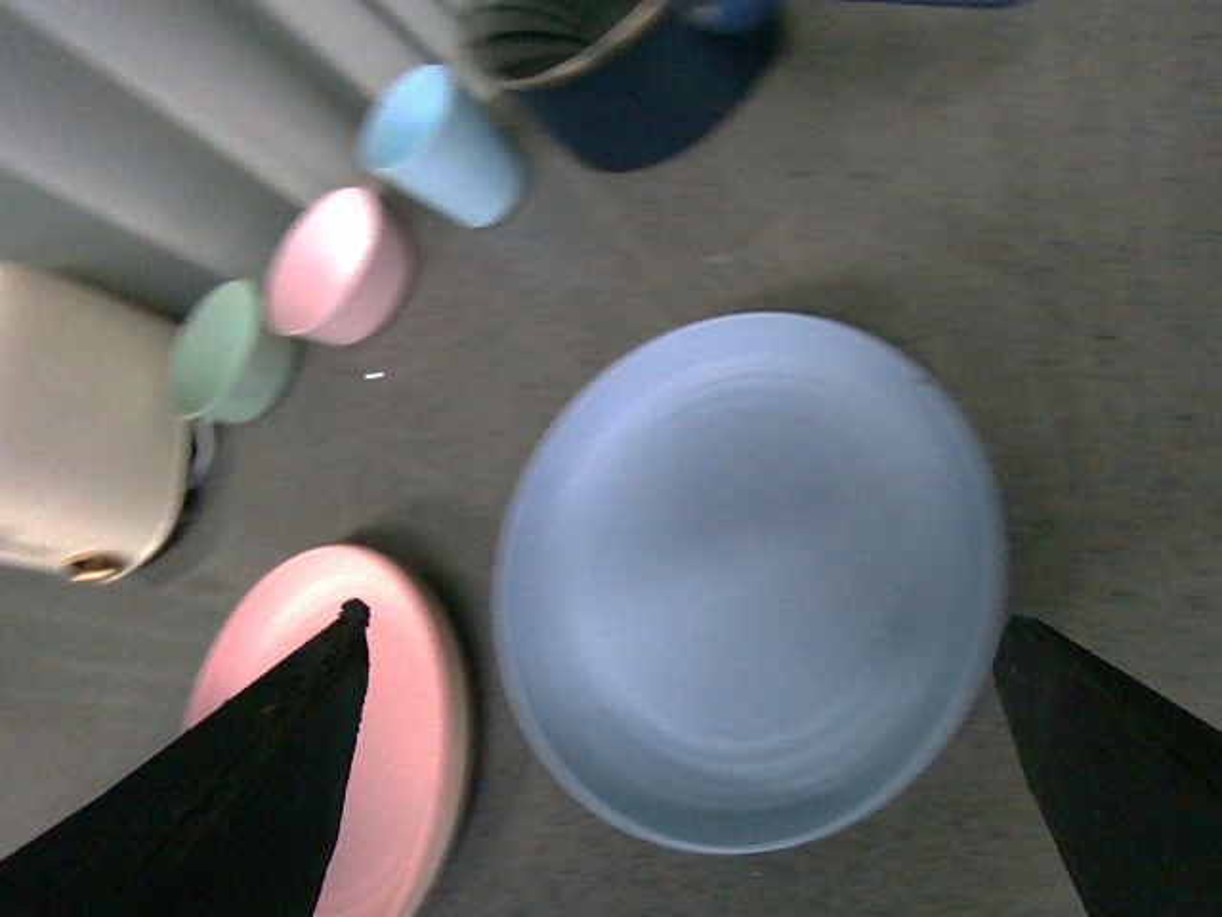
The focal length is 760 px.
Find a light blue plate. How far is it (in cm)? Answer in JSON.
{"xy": [747, 574], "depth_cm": 32.7}
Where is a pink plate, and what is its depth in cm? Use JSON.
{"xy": [392, 705], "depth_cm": 40.8}
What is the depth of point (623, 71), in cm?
38.4
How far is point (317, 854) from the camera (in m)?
0.087
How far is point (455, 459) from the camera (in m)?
0.465
